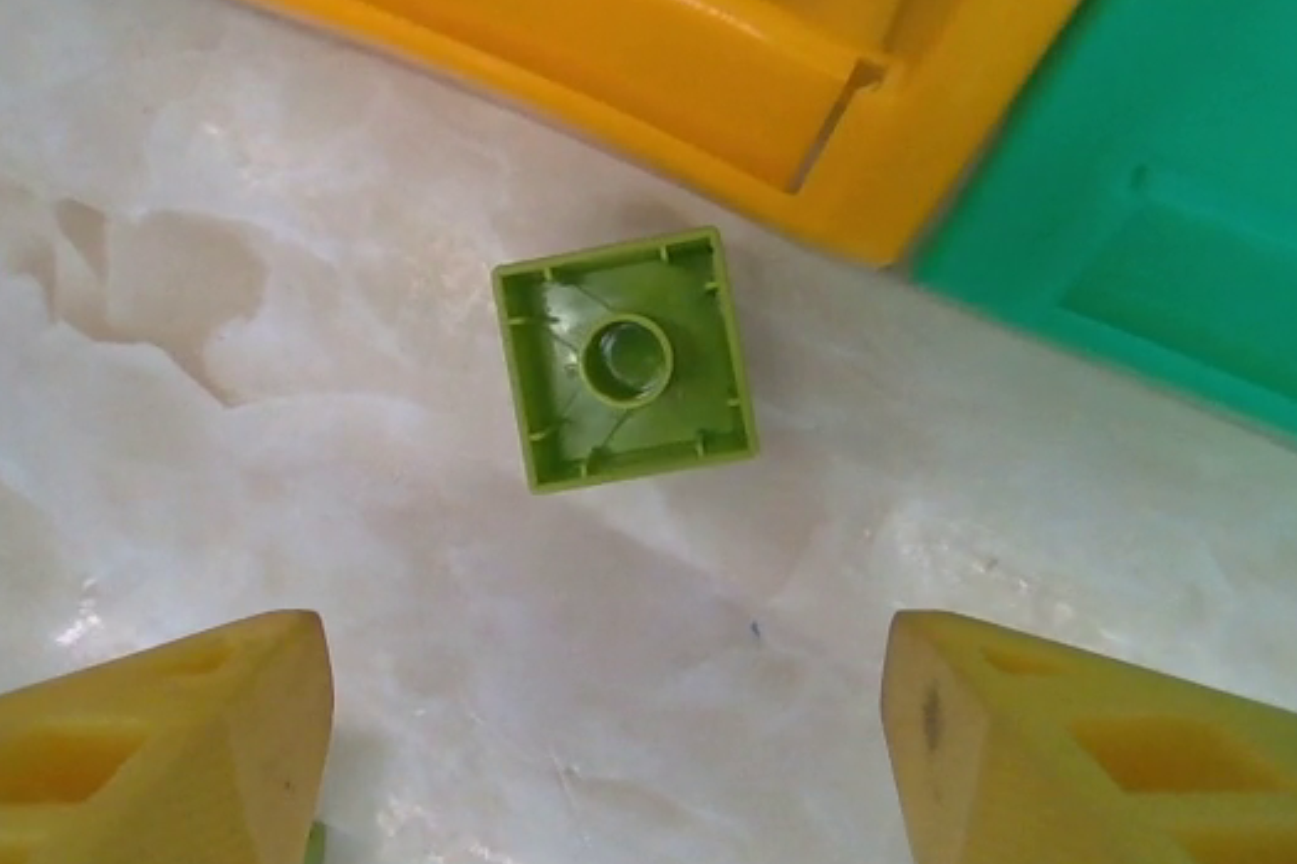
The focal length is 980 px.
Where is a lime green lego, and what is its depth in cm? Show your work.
Location: (620, 332)
Endpoints: (513, 382), (739, 341)
Apparent span = √((739 - 513)² + (382 - 341)²) = 230 px
Real span ≈ 3.1 cm
Depth = focal length × real span / apparent span = 980 × 3.1 / 230 = 13.2 cm
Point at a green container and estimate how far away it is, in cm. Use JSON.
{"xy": [1176, 209], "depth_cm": 10.4}
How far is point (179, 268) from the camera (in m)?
0.164
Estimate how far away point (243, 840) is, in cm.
7.3
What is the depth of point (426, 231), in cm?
16.0
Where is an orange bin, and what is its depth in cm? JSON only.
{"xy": [818, 77], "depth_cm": 11.1}
